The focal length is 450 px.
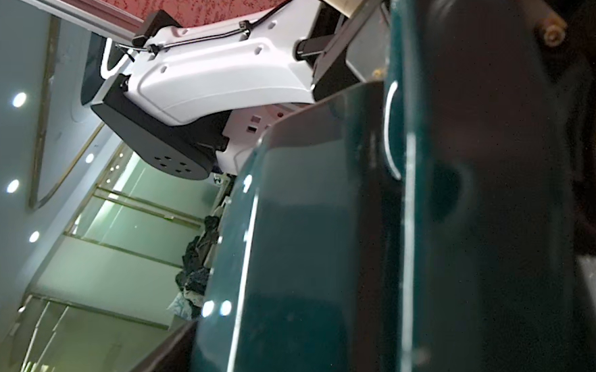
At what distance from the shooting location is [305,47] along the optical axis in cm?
27.1

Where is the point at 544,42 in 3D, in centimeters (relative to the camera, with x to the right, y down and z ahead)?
(7.0, -3.7, 11.4)

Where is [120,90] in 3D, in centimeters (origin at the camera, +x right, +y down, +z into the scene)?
(-13.1, -7.3, 39.8)

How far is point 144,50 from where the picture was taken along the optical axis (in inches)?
15.79

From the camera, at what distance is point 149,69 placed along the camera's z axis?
15.09 inches

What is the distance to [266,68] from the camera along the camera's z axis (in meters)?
0.303

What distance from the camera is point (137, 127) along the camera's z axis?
0.409 meters

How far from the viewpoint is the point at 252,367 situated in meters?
0.079

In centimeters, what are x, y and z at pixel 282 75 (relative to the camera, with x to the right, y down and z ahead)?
(-0.9, -6.7, 30.0)

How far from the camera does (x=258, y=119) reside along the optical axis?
44.5cm

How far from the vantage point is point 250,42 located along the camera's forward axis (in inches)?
12.34

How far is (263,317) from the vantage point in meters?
0.080
